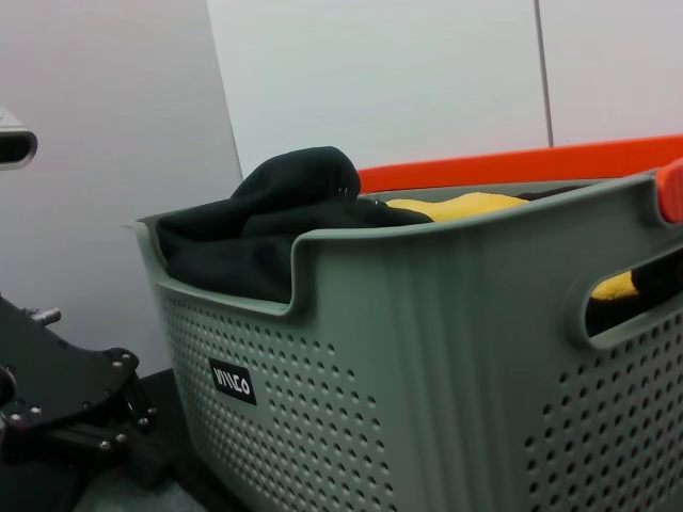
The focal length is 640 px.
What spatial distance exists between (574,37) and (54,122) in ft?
1.603

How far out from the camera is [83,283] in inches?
26.25

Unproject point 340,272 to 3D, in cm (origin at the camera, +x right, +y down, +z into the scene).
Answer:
(-0.3, 0.6, 27.2)

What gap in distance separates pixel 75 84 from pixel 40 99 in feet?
0.130

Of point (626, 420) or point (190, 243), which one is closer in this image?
point (626, 420)

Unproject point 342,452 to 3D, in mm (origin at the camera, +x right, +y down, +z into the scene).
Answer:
(-3, 94, 314)

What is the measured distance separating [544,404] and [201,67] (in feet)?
2.039

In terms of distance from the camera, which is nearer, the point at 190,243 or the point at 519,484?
the point at 519,484

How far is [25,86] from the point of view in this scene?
625mm

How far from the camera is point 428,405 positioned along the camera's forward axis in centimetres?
26.3

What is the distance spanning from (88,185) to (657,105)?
533 millimetres

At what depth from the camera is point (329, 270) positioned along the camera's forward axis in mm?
276

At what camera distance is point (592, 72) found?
1.723 feet

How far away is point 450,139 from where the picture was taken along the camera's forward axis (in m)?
0.615

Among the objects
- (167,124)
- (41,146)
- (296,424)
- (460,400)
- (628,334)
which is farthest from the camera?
(167,124)

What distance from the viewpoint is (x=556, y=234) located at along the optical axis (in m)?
0.257

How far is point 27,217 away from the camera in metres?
0.630

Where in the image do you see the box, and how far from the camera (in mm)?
(427, 352), 257 mm
